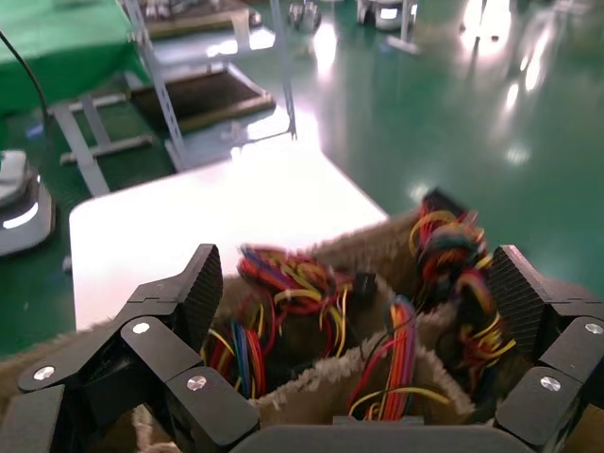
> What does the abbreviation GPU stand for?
Graphics processing unit
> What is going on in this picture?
A black two-jaw gripper is held above a fuzzy brown divided container holding bundles of multicoloured wires, with a white tabletop and a shiny green floor beyond.
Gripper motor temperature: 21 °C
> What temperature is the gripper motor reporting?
21 °C
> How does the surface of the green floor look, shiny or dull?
Shiny, with bright light reflections
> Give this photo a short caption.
Gripper over bundles of colourful wires
> Estimate depth: the point at [540, 51]. I need it in m. A rough figure will do.
I'd estimate 3.2 m.
